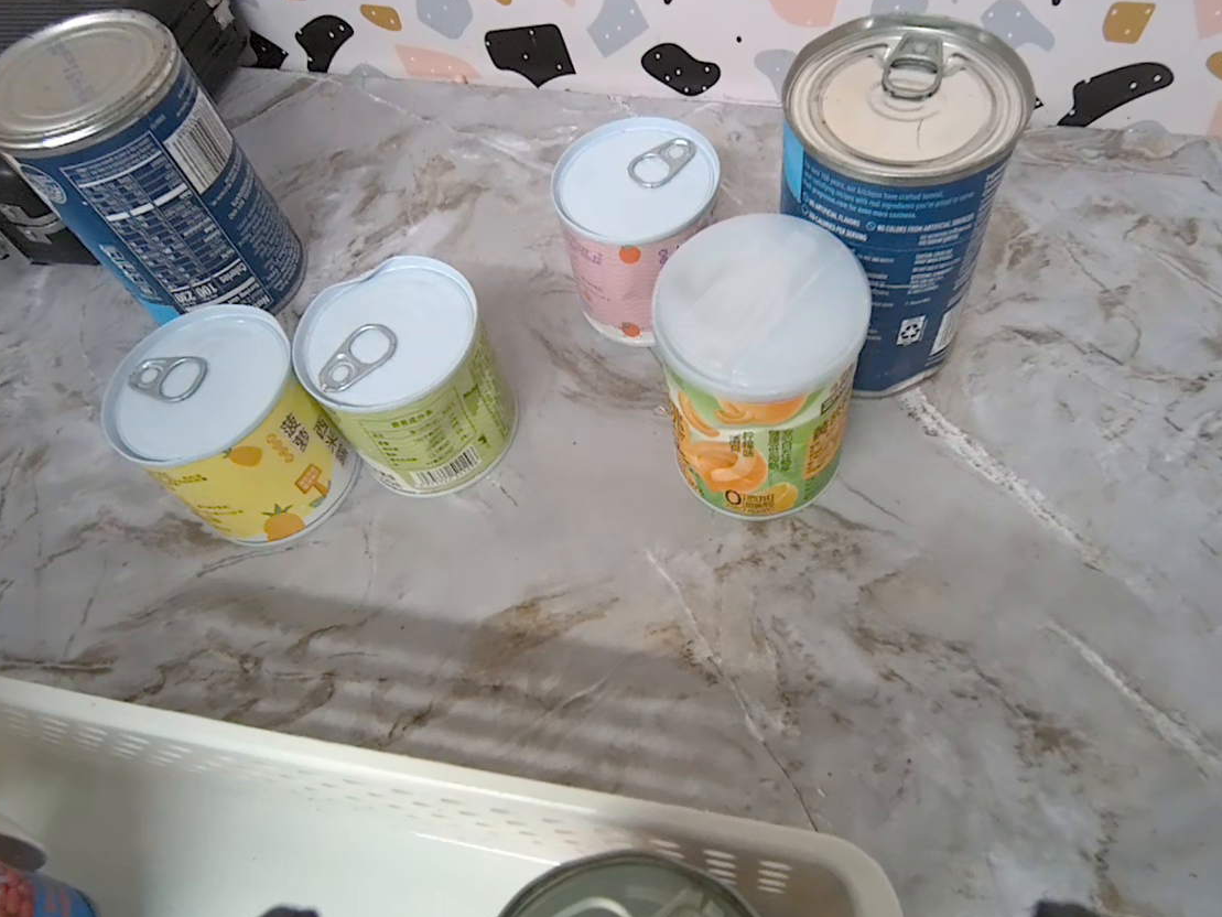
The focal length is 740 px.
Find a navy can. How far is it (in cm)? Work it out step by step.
Location: (89, 104)
Edges: (80, 238), (215, 111)
Size in the image = sqrt((215 - 80)**2 + (238 - 111)**2) = 185 px
Real size ~ 7.9 cm
Distance = focal length * real size / size in the image = 740 * 7.9 / 185 = 31.6 cm
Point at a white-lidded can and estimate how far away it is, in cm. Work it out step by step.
Location: (390, 347)
Edges: (333, 416), (488, 343)
Size in the image = sqrt((488 - 333)**2 + (416 - 343)**2) = 171 px
Real size ~ 6.4 cm
Distance = focal length * real size / size in the image = 740 * 6.4 / 171 = 27.7 cm
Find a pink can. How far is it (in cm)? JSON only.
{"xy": [633, 182], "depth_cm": 32.9}
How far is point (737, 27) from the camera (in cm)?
43.6
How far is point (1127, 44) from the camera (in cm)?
39.4
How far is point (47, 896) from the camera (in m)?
0.23
